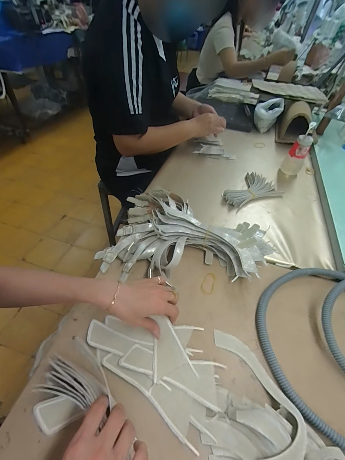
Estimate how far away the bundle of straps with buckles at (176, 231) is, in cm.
53.8
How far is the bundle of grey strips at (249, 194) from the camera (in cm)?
69.7
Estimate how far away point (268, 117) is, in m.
0.940
